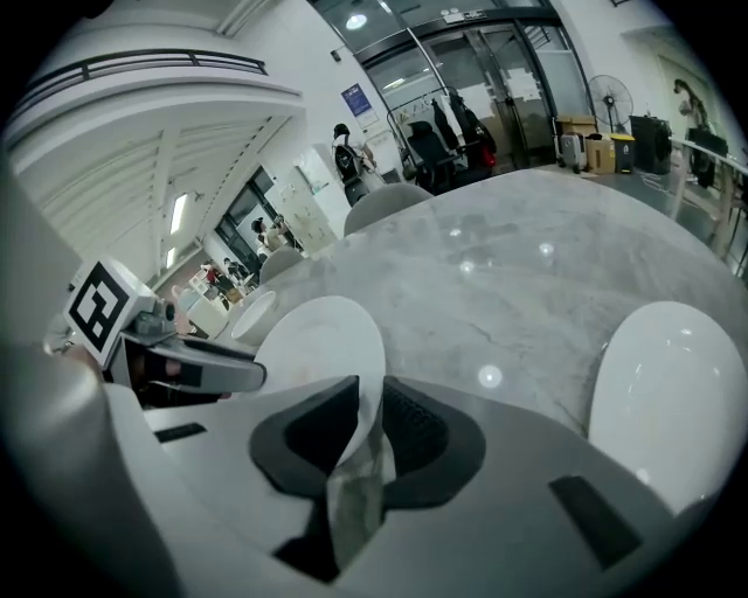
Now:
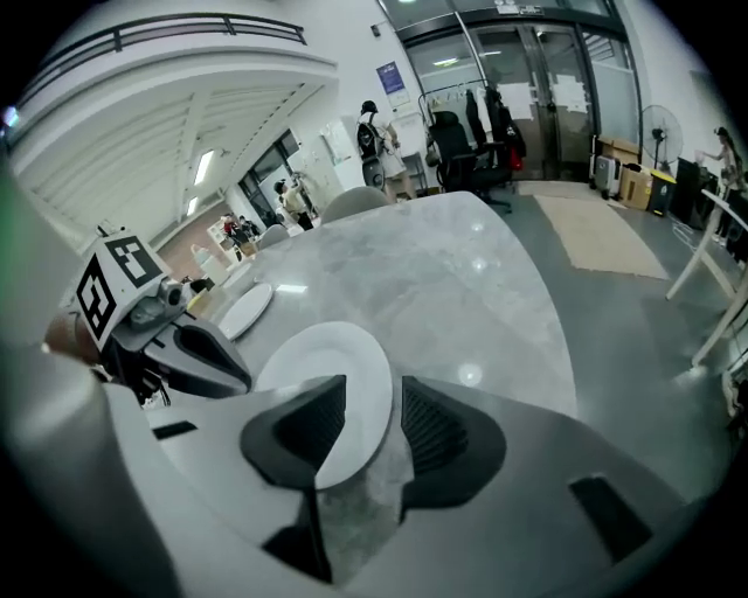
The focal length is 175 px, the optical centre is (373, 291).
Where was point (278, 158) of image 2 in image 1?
[253, 198]
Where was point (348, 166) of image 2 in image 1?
[328, 193]
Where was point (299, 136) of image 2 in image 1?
[272, 171]
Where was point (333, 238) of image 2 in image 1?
[404, 233]
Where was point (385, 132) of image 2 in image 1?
[362, 152]
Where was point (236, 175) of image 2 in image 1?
[212, 221]
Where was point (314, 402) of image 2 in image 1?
on the gripper
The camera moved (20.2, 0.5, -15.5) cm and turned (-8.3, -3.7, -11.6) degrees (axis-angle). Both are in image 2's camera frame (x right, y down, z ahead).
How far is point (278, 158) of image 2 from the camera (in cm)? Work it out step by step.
In image 1: (253, 198)
Lens distortion: too large to triangulate
Estimated depth ≈ 342.7 cm
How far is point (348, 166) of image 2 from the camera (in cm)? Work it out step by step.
In image 1: (328, 193)
Lens distortion: too large to triangulate
Estimated depth ≈ 245.0 cm
